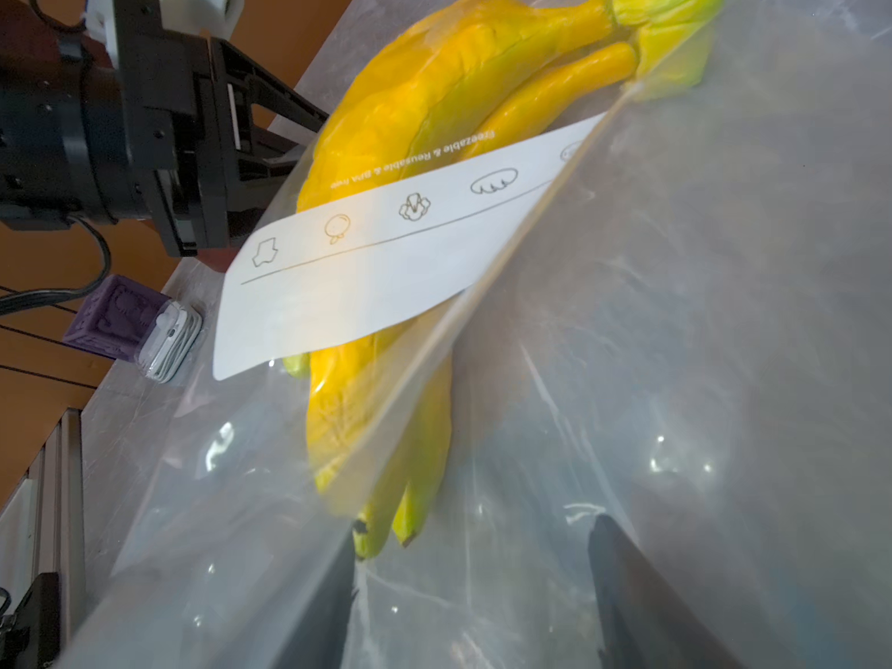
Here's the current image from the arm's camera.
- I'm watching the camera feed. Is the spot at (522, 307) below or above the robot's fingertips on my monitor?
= above
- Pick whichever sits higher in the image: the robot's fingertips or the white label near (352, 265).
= the white label near (352, 265)
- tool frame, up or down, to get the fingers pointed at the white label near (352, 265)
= up
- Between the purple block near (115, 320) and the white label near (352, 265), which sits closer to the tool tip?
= white label
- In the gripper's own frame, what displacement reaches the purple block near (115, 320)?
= 12.5 inches to the left, 2.6 inches down and 9.3 inches forward
